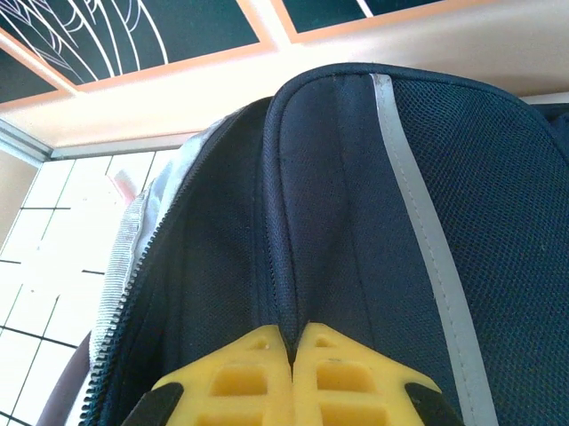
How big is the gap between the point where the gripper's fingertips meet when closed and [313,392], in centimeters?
3.3

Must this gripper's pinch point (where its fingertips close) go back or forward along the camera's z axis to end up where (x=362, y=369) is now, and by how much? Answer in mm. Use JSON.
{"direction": "back", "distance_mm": 24}

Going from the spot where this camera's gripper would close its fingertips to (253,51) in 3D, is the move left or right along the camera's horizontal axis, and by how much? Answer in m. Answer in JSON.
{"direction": "left", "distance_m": 0.035}

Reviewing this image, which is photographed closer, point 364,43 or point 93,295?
point 364,43

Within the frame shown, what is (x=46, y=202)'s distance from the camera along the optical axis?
62.1 centimetres

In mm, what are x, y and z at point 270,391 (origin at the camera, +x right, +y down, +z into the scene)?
(-2, 31, 61)

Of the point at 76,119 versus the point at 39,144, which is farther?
the point at 39,144

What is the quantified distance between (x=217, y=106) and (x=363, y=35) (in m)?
0.215

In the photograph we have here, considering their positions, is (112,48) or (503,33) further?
(112,48)

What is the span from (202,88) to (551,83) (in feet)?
1.243

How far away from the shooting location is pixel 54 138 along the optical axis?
2.156 feet

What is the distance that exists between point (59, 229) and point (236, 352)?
0.618 metres

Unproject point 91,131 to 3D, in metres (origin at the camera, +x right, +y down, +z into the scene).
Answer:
(-0.335, -0.148, 0.604)

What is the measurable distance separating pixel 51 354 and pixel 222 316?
48.7 cm

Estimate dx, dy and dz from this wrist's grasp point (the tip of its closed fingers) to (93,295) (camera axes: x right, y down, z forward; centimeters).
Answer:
(-26.7, 7.5, 39.1)

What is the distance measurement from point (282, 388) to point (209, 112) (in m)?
0.467

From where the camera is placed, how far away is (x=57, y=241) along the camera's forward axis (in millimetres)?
565

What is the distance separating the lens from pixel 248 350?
77mm

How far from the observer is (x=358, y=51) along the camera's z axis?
1.148ft

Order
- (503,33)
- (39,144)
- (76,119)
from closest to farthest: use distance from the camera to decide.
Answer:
(503,33), (76,119), (39,144)

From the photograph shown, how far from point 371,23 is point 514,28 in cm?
12.0

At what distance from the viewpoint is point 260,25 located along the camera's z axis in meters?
0.347

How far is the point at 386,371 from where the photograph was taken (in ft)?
0.219

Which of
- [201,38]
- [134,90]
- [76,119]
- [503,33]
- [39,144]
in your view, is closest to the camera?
[503,33]

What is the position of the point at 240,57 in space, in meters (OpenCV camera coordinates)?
(-0.049, -0.177, 0.388)

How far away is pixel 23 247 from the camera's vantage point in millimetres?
598

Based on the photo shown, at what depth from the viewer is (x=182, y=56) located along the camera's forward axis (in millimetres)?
408
